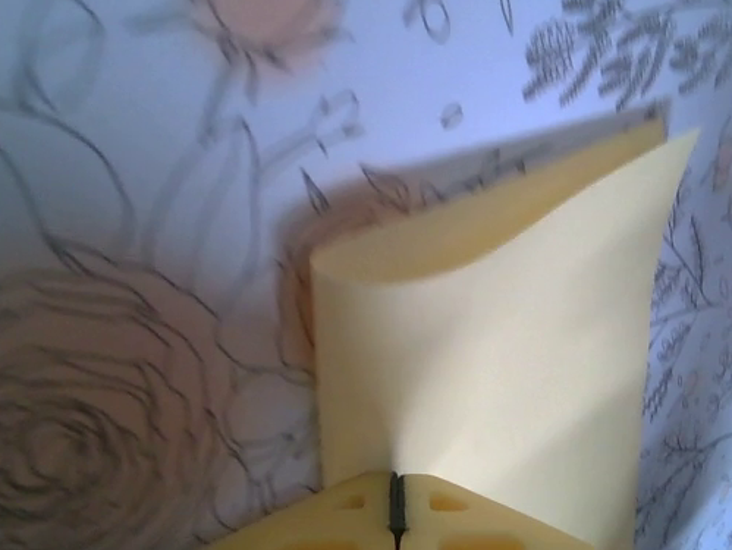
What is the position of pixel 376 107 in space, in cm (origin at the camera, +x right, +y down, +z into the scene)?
(0.1, -2.2, 7.5)

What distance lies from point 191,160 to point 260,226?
0.011 meters

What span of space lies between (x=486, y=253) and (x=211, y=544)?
0.194ft

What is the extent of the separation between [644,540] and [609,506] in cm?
4.3

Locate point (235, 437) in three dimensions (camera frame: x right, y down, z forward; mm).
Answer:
(-17, 21, 74)

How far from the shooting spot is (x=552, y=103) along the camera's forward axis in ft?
0.321

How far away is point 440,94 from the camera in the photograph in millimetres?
82

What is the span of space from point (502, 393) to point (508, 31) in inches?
2.49

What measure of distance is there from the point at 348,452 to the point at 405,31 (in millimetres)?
60

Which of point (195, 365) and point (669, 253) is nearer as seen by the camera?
point (195, 365)

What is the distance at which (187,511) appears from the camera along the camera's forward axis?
7.2 cm

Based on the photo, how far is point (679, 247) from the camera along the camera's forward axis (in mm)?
143

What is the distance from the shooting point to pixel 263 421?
76mm

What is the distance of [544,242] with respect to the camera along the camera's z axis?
0.341ft

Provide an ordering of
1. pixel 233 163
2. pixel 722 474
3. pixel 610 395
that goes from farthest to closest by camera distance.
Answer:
pixel 722 474 > pixel 610 395 > pixel 233 163

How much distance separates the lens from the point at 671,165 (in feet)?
0.423

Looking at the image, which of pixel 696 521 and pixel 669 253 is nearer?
pixel 669 253

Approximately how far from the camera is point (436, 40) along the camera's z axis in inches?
3.12

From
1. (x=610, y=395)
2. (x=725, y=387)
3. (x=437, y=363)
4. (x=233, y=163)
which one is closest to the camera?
(x=233, y=163)

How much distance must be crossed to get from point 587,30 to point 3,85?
8.9cm

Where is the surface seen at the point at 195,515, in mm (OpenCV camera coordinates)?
(-22, 31, 72)

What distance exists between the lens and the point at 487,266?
0.095 meters

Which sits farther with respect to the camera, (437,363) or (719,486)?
(719,486)
